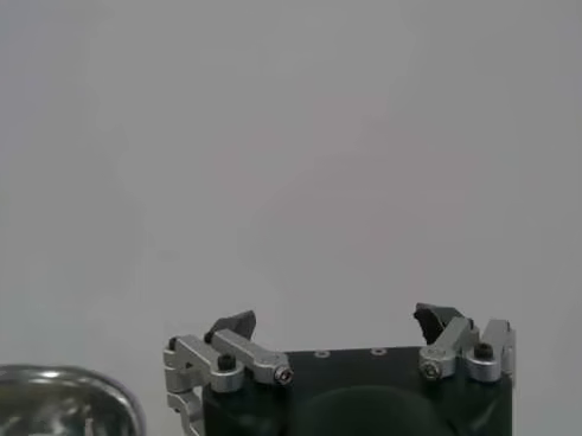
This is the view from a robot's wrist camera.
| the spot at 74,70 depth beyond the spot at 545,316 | 20.9 centimetres |
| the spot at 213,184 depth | 48.9 centimetres |
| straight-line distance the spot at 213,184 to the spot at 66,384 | 25.5 centimetres |
